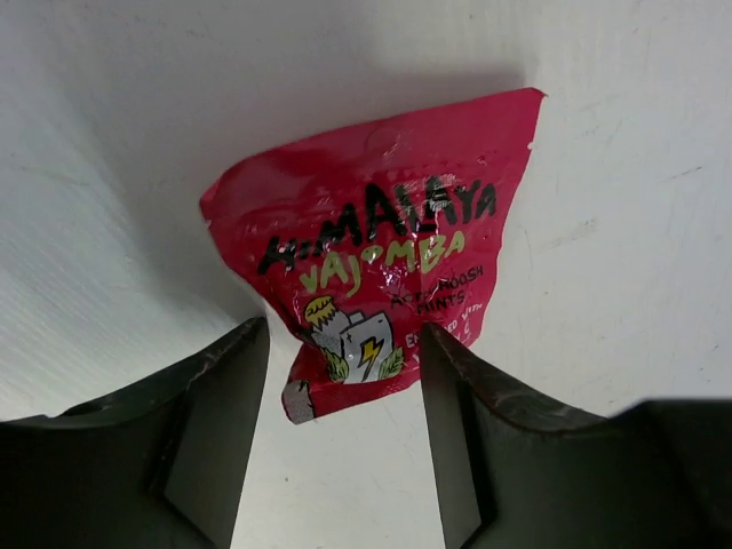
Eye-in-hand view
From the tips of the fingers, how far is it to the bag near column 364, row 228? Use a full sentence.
The distance from the fingertips to the bag near column 364, row 228 is 4.6 cm.
